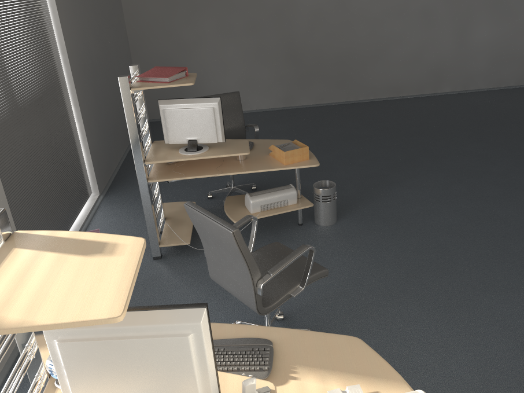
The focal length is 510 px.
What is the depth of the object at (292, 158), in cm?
433.6
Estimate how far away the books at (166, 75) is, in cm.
403.3
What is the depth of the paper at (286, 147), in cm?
432.1
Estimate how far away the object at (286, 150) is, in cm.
431.3
